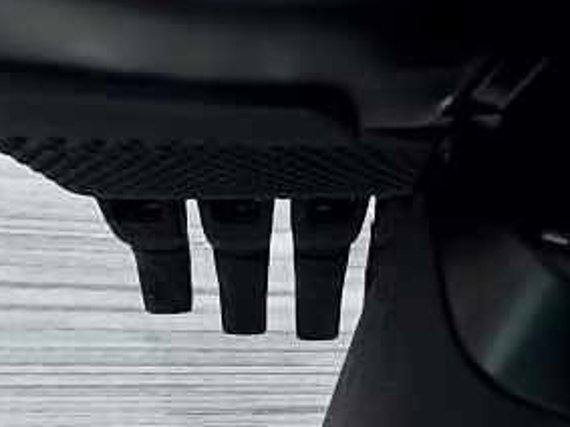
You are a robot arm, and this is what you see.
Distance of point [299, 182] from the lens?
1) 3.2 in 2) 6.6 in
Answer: 1
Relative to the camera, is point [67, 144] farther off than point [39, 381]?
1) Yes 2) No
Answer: 2
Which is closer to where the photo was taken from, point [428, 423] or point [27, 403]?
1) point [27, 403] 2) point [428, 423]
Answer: 2
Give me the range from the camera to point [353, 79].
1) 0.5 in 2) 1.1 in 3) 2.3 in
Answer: 3
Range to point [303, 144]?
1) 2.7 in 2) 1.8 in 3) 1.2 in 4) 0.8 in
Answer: 1
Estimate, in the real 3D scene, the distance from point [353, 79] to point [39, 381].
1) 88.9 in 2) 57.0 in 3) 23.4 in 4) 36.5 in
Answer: 3
